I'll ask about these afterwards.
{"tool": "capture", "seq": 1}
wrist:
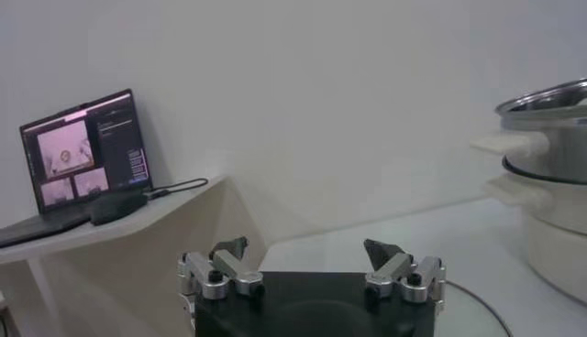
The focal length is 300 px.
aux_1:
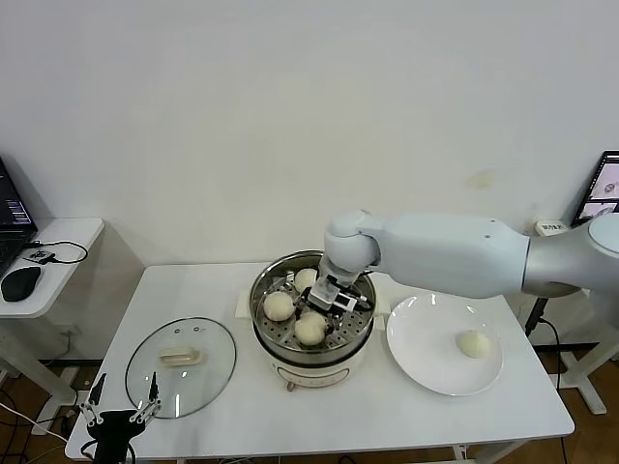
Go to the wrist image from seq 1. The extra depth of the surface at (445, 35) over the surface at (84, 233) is 7 in.
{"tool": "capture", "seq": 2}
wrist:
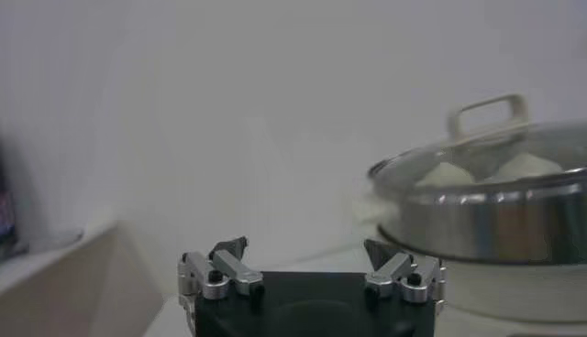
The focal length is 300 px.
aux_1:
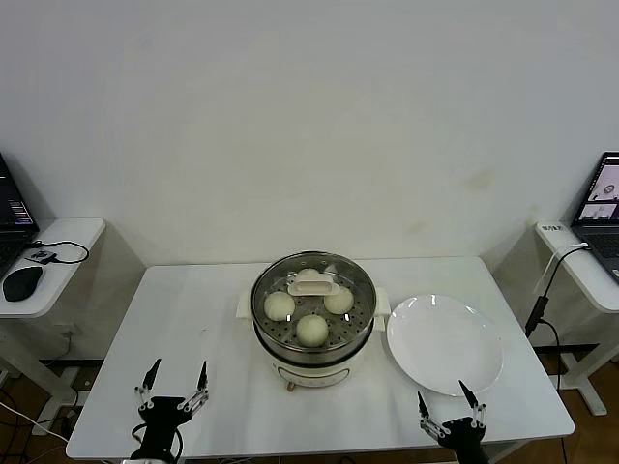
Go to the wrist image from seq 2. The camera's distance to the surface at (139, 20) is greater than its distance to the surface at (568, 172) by 16 in.
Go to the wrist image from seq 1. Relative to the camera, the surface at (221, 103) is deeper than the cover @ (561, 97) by 12 in.
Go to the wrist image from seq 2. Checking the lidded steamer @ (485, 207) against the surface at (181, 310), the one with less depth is the lidded steamer @ (485, 207).
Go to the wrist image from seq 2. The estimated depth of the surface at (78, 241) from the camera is 20 in.
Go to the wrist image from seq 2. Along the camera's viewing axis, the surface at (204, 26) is 24 in out.
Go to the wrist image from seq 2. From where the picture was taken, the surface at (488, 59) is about 26 in away.
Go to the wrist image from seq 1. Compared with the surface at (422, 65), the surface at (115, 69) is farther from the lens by 5 in.
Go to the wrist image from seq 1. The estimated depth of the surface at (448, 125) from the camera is 25 in.
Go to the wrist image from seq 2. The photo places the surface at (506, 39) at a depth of 26 in.
